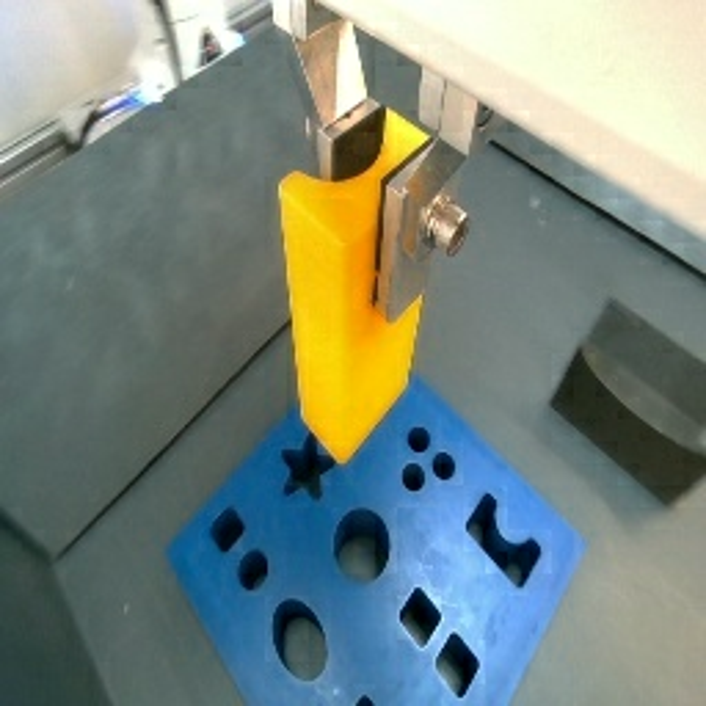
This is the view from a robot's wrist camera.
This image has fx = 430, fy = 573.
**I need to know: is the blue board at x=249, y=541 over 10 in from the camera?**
yes

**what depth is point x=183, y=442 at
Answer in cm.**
42.8 cm from the camera.

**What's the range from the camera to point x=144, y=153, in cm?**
Maybe 64.5 cm.

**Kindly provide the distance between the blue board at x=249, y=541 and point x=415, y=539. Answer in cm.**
~12.7 cm

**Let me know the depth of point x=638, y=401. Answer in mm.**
Somewhere near 424 mm.

